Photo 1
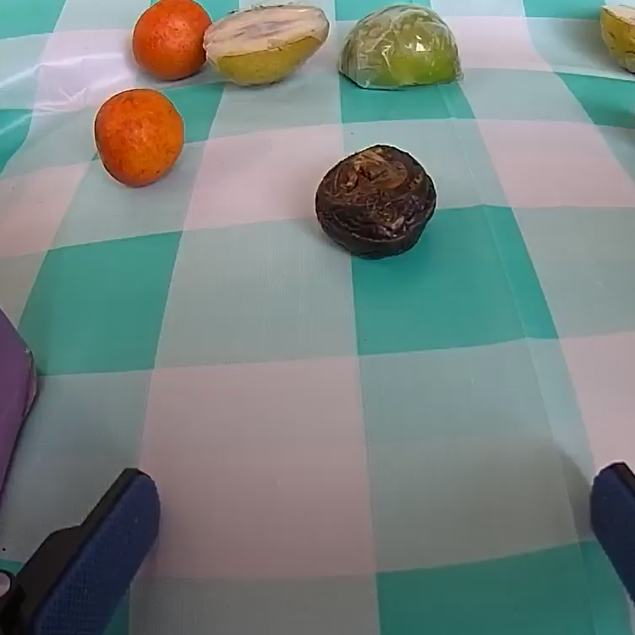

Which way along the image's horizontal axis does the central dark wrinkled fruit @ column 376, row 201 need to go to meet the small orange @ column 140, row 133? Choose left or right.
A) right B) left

B

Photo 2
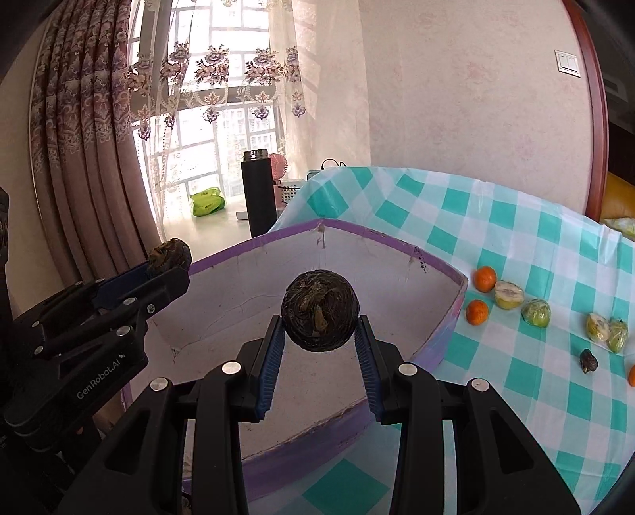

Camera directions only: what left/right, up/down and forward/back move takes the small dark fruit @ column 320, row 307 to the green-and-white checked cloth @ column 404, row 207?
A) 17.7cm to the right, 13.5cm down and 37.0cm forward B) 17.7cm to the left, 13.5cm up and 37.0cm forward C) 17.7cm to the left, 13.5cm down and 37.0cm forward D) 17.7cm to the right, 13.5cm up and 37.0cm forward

D

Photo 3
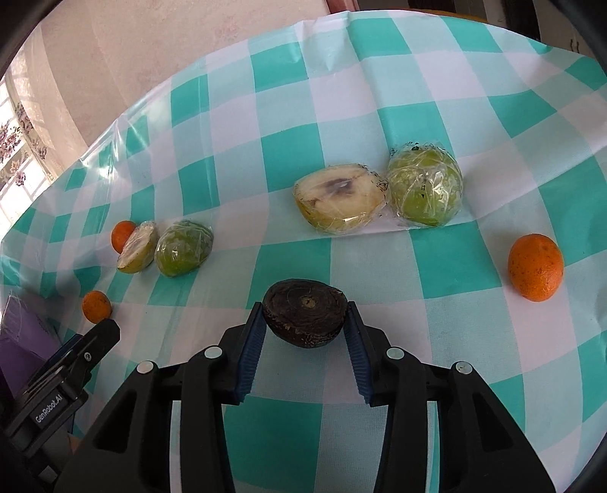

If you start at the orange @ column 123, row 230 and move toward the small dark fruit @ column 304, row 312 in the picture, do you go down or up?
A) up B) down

B

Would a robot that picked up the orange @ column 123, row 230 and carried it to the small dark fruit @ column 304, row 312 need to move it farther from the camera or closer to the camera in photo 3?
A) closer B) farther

A

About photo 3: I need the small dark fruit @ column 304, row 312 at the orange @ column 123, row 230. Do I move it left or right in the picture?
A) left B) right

A

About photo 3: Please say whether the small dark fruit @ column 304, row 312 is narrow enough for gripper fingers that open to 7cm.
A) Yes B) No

A

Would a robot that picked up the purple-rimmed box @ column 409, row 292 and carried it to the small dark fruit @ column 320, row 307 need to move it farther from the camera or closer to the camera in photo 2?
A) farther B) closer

B

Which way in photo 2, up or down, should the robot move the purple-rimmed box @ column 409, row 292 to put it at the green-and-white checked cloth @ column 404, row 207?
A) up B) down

A

